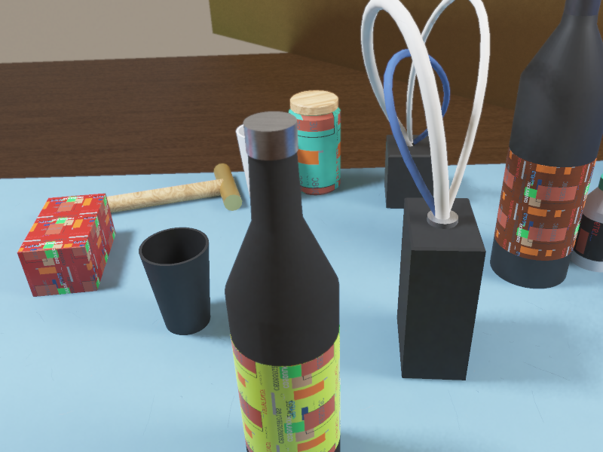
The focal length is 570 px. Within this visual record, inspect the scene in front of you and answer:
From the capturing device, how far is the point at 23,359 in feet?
1.939

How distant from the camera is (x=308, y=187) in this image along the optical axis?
0.855 m

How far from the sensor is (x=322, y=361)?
374mm

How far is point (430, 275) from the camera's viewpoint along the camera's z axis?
48.0 cm

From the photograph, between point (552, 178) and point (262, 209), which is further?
point (552, 178)

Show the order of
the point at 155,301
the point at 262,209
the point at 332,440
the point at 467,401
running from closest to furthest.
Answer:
the point at 262,209 < the point at 332,440 < the point at 467,401 < the point at 155,301

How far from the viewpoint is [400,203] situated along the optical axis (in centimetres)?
81.6

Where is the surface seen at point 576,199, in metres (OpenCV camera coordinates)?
(0.289, -0.028, 0.598)

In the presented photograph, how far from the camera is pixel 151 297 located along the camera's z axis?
2.198 ft

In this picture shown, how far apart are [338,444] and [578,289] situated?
367 millimetres

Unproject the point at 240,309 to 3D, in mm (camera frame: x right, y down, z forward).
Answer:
(-38, 52, 354)

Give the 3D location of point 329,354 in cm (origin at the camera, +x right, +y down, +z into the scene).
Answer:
(1.8, 8.5, 37.8)

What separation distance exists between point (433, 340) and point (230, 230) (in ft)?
1.185

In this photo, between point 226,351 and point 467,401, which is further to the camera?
point 226,351

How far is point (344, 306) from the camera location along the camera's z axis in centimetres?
64.3

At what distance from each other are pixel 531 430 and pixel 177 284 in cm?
35.2

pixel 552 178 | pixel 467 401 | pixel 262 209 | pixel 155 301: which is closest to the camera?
pixel 262 209

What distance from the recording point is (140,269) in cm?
72.0

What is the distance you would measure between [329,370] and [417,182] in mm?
186

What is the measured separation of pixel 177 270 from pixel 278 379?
0.221 m

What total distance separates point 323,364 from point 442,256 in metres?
0.152

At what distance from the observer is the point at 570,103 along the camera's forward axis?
0.540 m

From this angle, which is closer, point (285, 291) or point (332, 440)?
point (285, 291)
